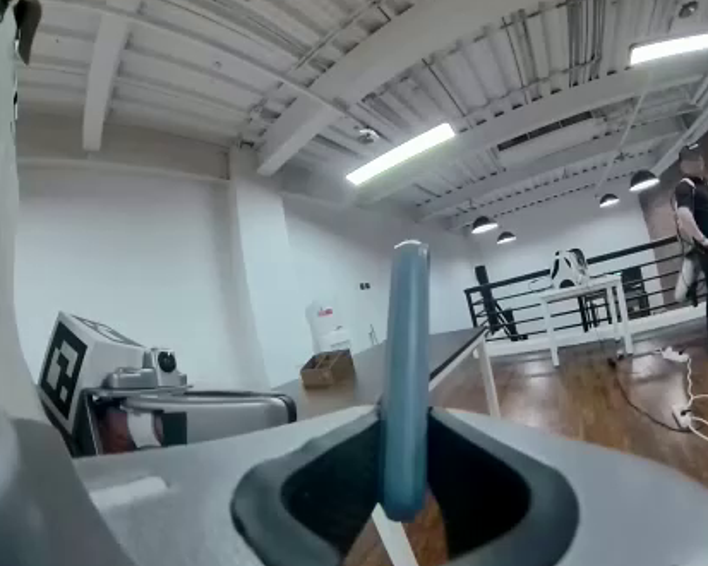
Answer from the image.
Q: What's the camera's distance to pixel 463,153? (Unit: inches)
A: Its depth is about 106.1 inches.
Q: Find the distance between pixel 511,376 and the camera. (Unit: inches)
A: About 80.3 inches.
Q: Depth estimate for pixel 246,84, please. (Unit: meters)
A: Estimated at 1.708 meters.
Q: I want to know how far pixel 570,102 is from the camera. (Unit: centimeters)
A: Around 178.7 centimeters.
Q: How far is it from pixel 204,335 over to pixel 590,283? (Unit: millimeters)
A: The distance is about 3251 millimeters.
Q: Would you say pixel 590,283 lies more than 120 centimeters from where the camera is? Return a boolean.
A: True
